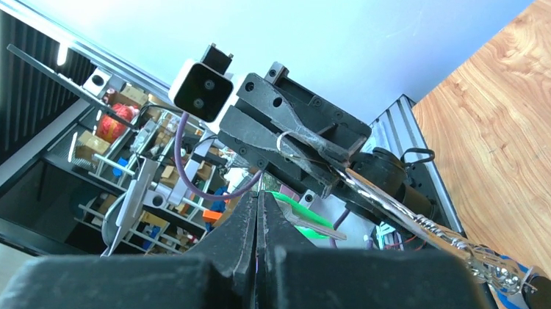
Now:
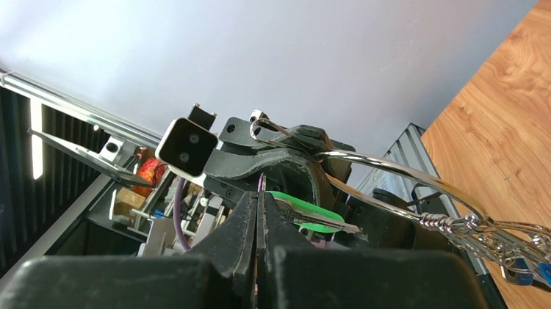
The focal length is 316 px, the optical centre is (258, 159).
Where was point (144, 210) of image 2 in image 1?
[108, 156]
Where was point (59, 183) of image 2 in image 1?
[15, 117]
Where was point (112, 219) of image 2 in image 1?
[71, 162]
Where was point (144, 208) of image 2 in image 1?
[108, 154]
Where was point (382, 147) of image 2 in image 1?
[371, 115]
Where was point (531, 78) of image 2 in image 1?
[529, 62]
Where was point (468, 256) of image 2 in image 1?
[446, 216]
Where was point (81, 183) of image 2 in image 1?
[41, 120]
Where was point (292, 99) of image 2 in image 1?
[294, 54]
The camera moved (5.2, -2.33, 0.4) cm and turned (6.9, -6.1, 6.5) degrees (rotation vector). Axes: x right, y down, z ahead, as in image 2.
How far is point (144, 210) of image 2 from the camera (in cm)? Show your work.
Same point in image 1: (108, 156)
Lens distortion: small
With the camera's turn undone = (108, 156) rotated by (-6.9, 6.1, -6.5) degrees = (149, 208)
Disparity in x = 149 - 144 = 5 px, too small to triangulate
Estimated depth ≈ 447.4 cm
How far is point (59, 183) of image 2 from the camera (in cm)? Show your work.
Same point in image 1: (15, 117)
Lens distortion: small
With the camera's turn undone = (15, 117) rotated by (-6.9, 6.1, -6.5) degrees = (65, 181)
Disparity in x = 65 - 59 = 6 px, too small to triangulate
Estimated depth ≈ 398.5 cm
